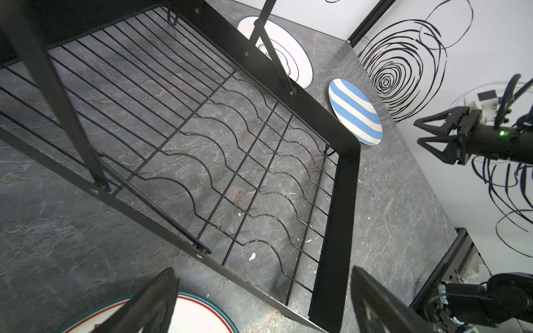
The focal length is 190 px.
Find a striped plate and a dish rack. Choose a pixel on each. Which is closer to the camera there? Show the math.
Striped plate: at (354, 110), depth ≈ 51.9 cm
Dish rack: at (150, 105), depth ≈ 24.5 cm
Depths: 24.5 < 51.9
Closer to the camera: dish rack
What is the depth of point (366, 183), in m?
0.425
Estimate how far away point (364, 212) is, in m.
0.383
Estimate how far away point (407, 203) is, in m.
0.478
